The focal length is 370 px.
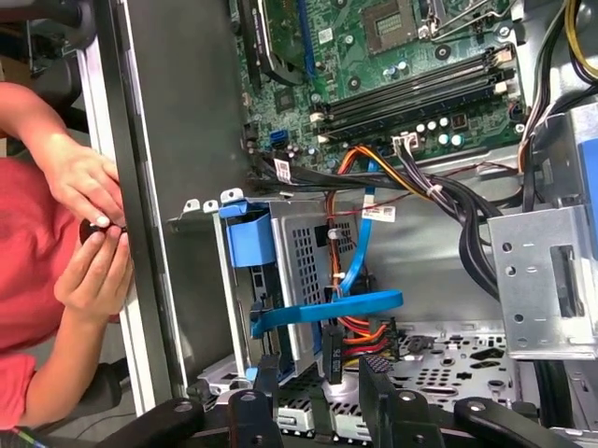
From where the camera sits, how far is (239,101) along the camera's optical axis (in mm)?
383

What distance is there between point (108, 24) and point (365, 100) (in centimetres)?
20.1

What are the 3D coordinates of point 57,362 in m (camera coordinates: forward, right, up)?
(0.579, -0.378, -0.213)

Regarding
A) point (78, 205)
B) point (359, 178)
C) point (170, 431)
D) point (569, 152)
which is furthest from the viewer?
point (78, 205)

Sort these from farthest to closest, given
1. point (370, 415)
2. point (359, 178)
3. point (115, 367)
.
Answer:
point (115, 367) → point (359, 178) → point (370, 415)

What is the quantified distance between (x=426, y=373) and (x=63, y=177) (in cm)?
48.5

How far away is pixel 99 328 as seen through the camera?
558 millimetres

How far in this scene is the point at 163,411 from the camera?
100 millimetres

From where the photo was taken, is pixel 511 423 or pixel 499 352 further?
pixel 499 352

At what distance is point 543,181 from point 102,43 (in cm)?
29.6

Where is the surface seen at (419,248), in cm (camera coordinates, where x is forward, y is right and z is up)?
(33.0, 10.9, -1.8)

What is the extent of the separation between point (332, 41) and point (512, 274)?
0.888 ft

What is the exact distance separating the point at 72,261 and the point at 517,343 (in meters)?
0.490

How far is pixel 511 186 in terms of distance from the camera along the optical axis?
11.23 inches

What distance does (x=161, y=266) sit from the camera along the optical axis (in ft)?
0.810

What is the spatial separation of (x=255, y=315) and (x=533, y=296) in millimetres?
118

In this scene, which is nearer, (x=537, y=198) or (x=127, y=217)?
(x=537, y=198)

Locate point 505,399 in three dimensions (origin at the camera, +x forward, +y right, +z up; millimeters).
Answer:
(199, 113, -93)

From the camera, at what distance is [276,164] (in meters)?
0.289

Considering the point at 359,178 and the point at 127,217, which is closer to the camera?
the point at 127,217

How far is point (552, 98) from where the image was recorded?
26.5cm

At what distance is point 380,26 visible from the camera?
31.4cm

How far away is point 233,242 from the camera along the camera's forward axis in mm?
229
